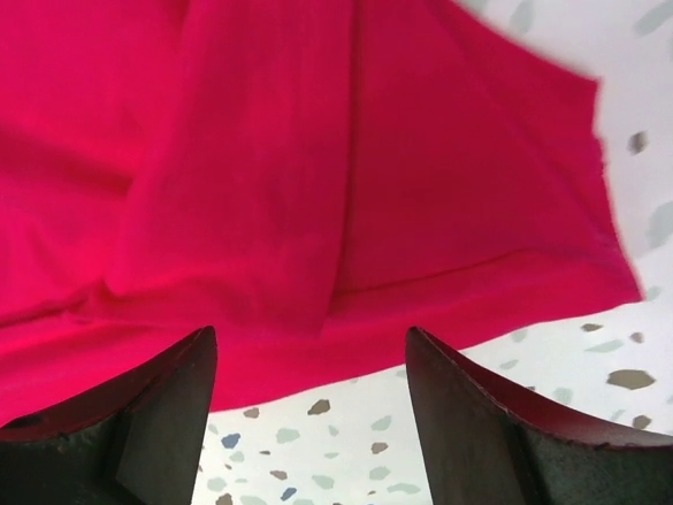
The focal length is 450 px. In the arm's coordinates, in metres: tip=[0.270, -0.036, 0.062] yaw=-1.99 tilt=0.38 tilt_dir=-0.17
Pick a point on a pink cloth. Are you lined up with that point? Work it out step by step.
Pink cloth: pixel (306, 177)
Spot straight below the gripper: (321, 274)
Offset right in the picture ≈ -0.005 m
Offset up in the picture ≈ 0.041 m
Picture right, in the arm's axes = (cos(yaw), sin(yaw)) = (cos(-1.99), sin(-1.99)) = (-0.407, -0.913)
Picture up, in the arm's axes = (-sin(yaw), cos(yaw)) = (0.913, -0.407)
Move = offset right × picture right + offset up × picture up = -0.005 × (-0.407, -0.913) + 0.041 × (0.913, -0.407) = (0.039, -0.012) m
Goal = tip + move = (0.270, -0.036) + (0.039, -0.012) = (0.309, -0.048) m
Length of the move = √(0.039² + (-0.012)²) = 0.041 m
Lined up (within 0.02 m)? 0.041 ≥ 0.02, so no
